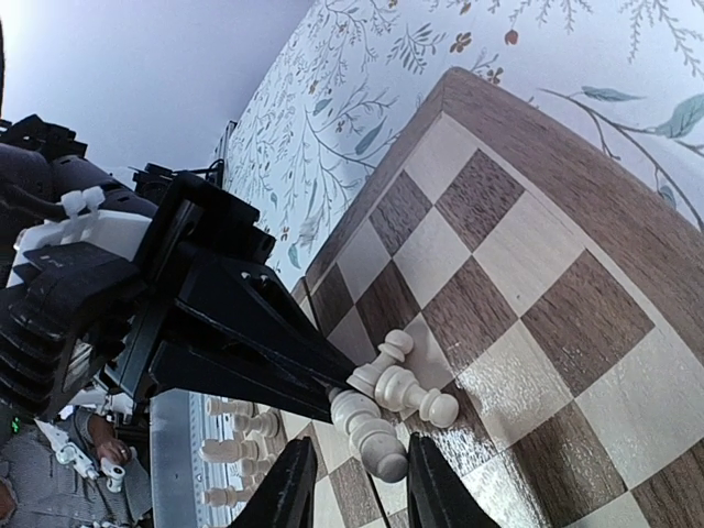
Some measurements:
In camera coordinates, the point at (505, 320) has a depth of 11 centimeters.
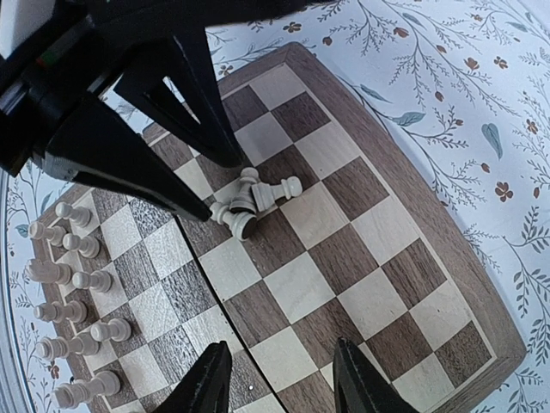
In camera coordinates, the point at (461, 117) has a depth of 20 centimeters.
